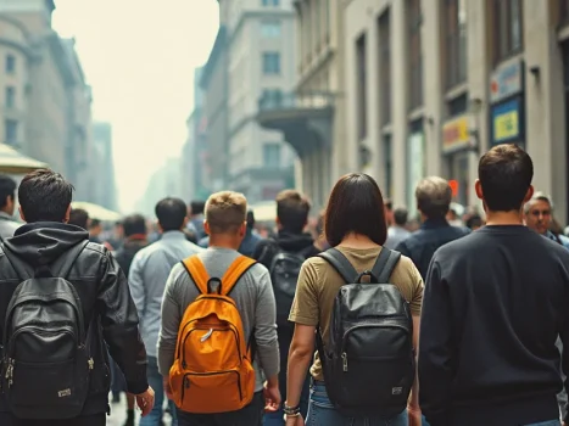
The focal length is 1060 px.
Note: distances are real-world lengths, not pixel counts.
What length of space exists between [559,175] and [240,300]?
14709 mm

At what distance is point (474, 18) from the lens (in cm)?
2357

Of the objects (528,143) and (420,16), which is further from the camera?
(420,16)

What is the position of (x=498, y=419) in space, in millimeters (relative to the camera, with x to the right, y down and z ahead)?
(823, 794, 4106)

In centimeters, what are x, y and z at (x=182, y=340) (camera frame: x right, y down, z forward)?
(-52, 64, 531)

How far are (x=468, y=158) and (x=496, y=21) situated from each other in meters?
3.36

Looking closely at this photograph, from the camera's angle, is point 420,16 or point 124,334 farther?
point 420,16

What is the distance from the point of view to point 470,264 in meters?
4.12

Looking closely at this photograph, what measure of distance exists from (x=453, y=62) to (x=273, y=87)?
53.0 m

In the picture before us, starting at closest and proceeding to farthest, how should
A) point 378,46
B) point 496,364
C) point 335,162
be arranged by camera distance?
1. point 496,364
2. point 378,46
3. point 335,162

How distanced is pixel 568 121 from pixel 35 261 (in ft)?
52.5

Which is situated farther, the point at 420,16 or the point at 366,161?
the point at 366,161

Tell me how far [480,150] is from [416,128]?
786cm

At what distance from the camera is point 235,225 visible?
582cm

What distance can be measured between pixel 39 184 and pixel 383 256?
1.65 meters

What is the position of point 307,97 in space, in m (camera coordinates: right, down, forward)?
(1.06, -5.30, 48.71)

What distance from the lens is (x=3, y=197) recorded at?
7762mm

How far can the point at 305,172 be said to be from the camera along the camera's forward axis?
166 feet

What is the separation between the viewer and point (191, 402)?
5323mm

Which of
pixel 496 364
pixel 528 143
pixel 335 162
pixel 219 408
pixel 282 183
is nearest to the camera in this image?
pixel 496 364

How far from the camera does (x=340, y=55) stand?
136 feet

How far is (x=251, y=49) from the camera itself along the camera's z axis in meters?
79.9

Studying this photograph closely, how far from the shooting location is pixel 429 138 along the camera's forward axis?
27825 mm
